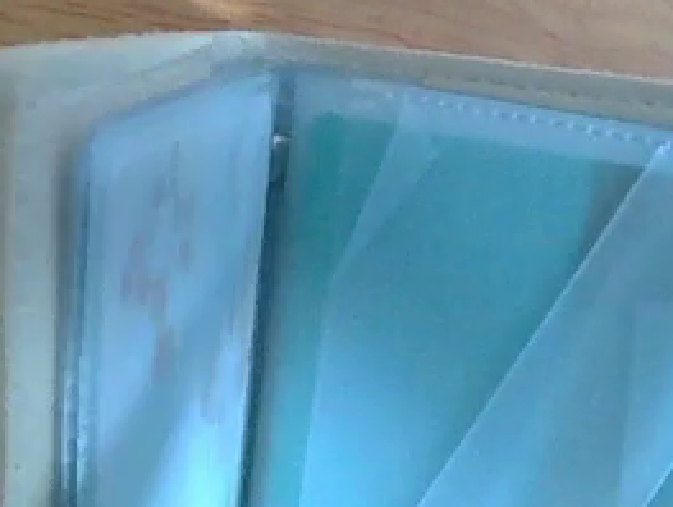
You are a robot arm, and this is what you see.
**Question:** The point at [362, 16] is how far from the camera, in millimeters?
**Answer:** That's 145 mm.

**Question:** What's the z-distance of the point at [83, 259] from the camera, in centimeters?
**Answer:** I'd estimate 7.1 cm.

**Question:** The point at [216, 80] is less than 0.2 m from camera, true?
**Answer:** yes

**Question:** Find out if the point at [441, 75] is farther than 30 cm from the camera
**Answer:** no

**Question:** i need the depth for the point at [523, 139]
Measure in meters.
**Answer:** About 0.105 m.

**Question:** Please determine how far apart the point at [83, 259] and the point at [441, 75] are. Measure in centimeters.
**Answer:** Looks like 5.3 cm.

